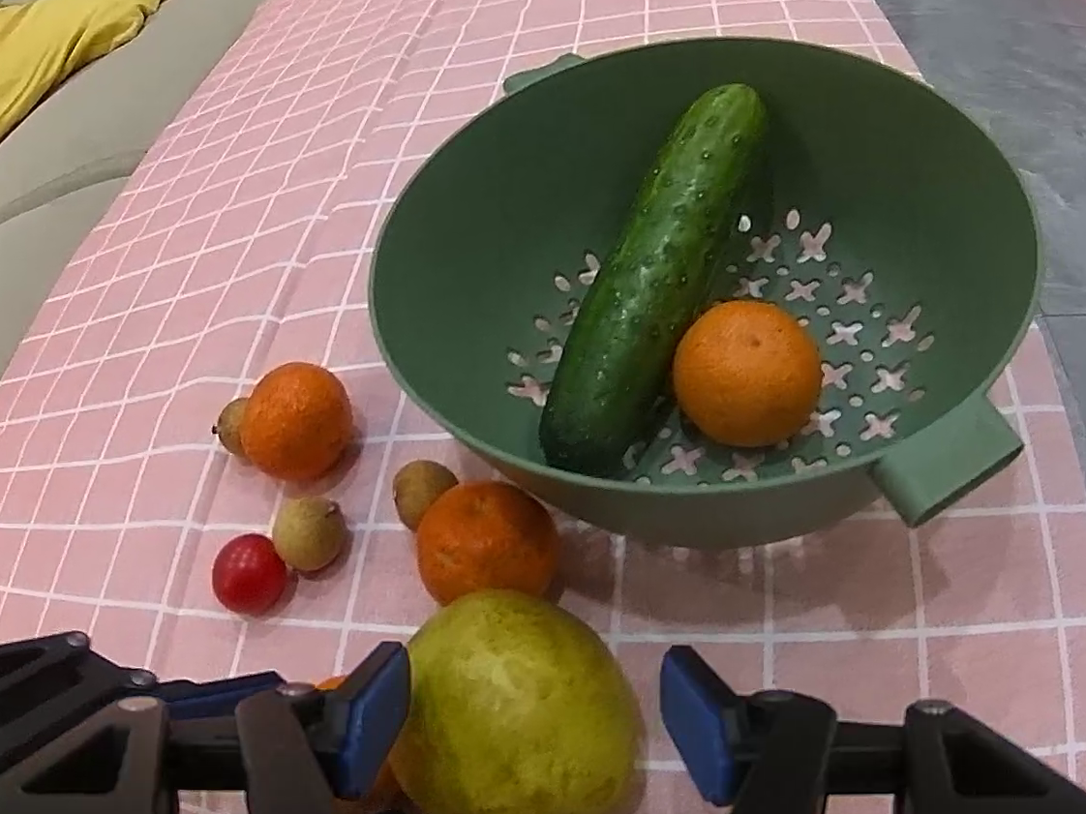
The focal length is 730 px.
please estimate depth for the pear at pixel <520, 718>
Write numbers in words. one hundred fifty-five millimetres
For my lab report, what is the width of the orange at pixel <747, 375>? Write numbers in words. forty-six millimetres
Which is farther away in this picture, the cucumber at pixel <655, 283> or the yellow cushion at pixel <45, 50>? the yellow cushion
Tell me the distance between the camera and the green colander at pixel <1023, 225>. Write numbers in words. one hundred fifty-five millimetres
